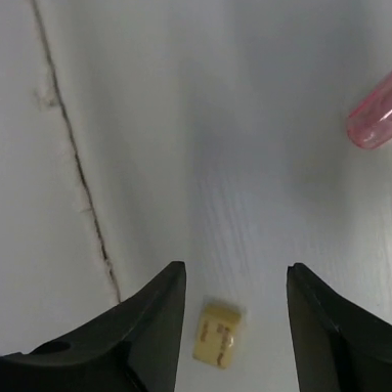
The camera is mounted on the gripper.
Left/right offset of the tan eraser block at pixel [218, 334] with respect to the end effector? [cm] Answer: My estimate is 1 cm left.
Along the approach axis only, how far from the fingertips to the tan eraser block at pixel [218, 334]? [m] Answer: Roughly 0.02 m ahead of the tips.
